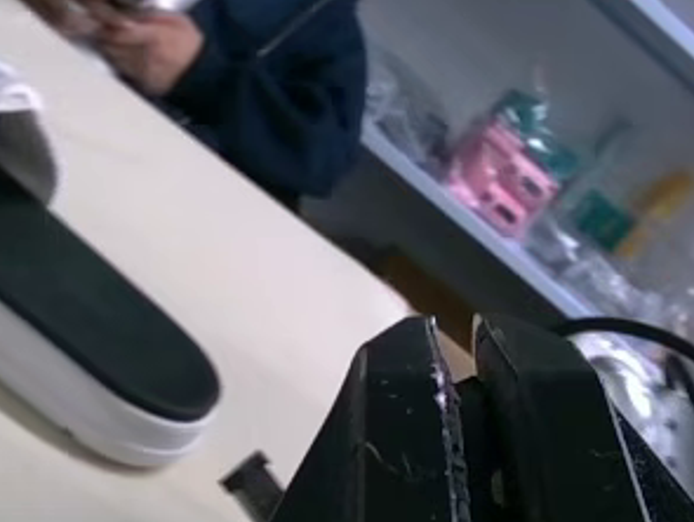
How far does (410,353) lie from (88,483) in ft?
0.902

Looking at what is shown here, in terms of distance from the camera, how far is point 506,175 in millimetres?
1653

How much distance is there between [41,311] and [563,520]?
30.3 cm

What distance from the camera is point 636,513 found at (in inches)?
2.55

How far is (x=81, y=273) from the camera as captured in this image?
1.254 feet

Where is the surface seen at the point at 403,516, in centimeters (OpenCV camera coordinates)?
(0.4, 1.8, 6.3)

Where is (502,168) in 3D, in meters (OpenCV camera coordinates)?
(0.279, -0.167, 1.648)

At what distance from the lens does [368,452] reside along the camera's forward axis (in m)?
0.069

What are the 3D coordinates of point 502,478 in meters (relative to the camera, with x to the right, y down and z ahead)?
(0.013, 0.018, 0.074)

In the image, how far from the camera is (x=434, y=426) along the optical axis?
7.1 centimetres

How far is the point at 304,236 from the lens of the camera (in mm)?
726

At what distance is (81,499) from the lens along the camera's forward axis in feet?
1.048

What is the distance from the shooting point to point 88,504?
320 mm

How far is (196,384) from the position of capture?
0.373 meters
